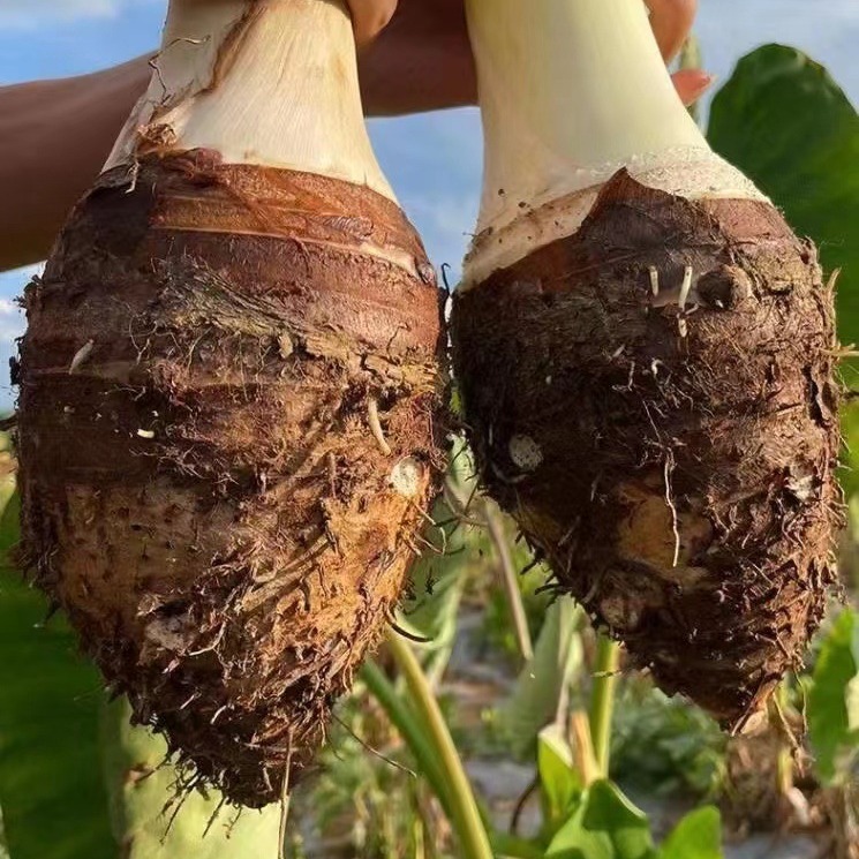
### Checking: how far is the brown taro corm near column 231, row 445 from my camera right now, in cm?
About 43.7cm from the camera.

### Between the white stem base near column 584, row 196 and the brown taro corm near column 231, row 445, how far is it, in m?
~0.133m

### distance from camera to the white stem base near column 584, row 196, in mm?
Approximately 474mm.

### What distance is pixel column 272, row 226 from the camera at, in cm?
The depth is 44.5cm.

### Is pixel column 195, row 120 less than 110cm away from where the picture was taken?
Yes.

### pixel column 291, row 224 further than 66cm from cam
No.

